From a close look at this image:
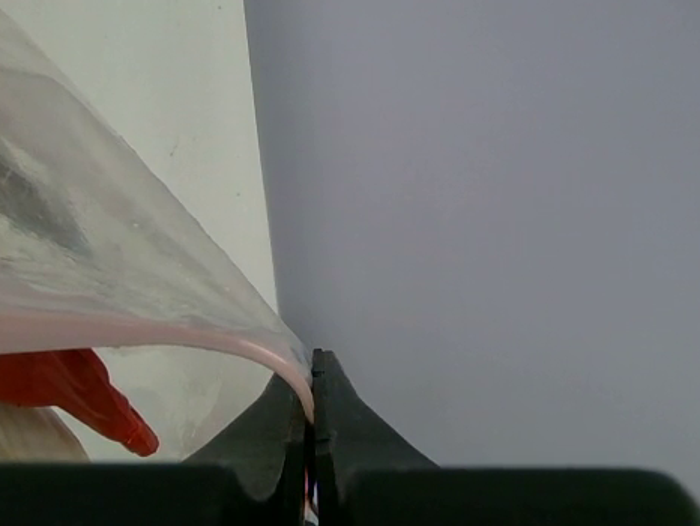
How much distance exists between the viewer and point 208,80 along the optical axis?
23.80 inches

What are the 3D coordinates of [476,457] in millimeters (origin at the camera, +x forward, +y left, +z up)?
(806, -175, -269)

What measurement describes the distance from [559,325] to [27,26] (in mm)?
634

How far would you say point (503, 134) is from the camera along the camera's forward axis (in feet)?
2.320

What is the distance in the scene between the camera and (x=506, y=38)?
684 mm

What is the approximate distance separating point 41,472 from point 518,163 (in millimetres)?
722

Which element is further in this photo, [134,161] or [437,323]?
[437,323]

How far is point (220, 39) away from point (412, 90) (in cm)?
23.9

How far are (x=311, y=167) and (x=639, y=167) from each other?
1.293 feet

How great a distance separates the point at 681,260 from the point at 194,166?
0.545m

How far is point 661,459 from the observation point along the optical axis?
72.5 centimetres

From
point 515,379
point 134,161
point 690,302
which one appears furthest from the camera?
point 515,379

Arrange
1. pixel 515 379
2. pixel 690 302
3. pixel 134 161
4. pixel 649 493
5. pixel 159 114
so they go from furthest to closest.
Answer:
pixel 515 379, pixel 690 302, pixel 159 114, pixel 134 161, pixel 649 493

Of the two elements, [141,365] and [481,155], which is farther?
[481,155]

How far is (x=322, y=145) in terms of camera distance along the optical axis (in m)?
0.780

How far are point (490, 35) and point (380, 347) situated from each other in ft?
1.372

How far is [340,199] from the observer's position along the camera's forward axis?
31.00 inches

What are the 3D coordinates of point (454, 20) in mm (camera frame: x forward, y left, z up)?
(697, -121, 283)

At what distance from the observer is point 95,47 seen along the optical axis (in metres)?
0.450

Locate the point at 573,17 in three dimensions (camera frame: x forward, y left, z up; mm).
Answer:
(658, -243, 268)

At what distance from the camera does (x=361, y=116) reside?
75.5 cm

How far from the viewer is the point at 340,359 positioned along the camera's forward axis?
2.757 feet
